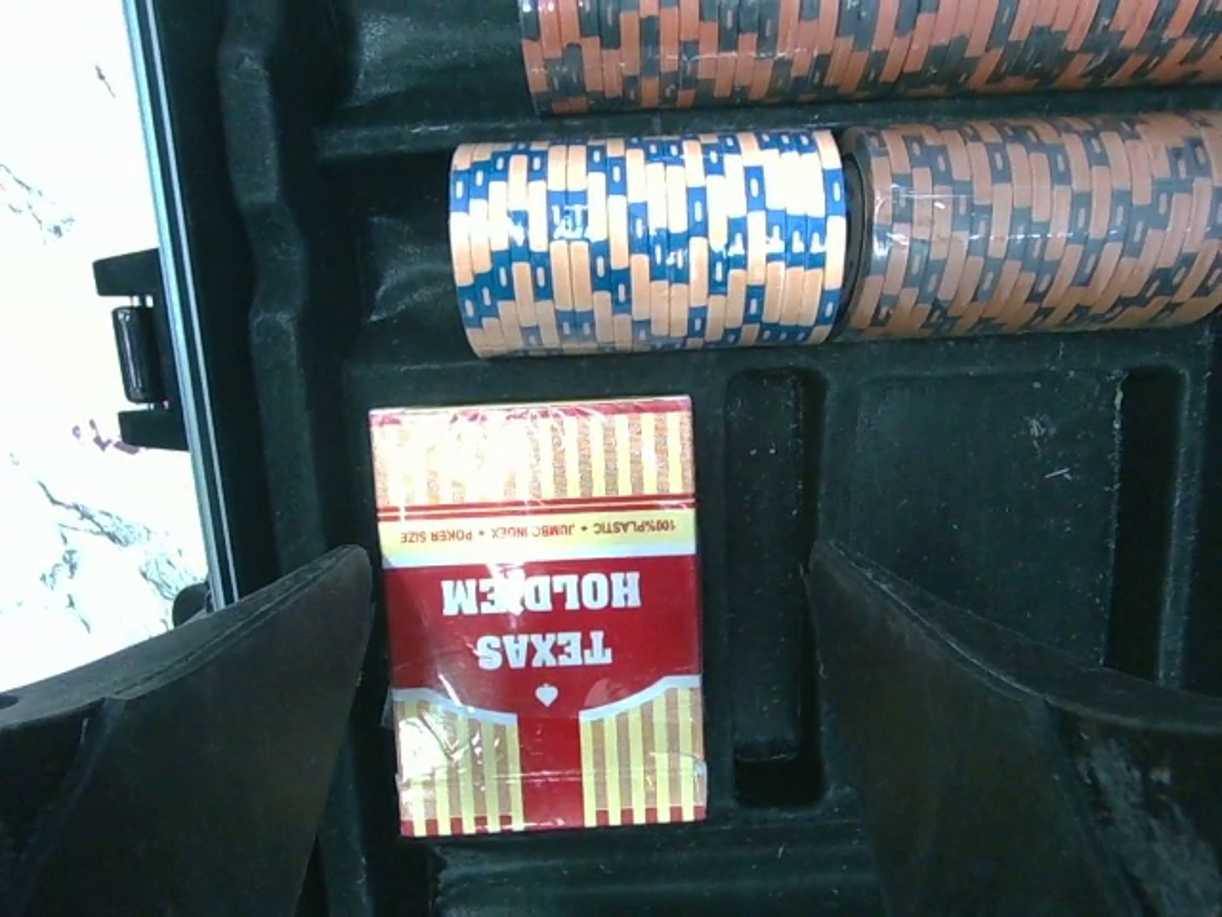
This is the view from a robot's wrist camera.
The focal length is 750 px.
[INFO] length of the red-backed card deck near [537, 524]: 9.0 cm.
[INFO] object width the red-backed card deck near [537, 524]: 6.4 cm.
[INFO] viewer distance to the red-backed card deck near [537, 524]: 15.6 cm.
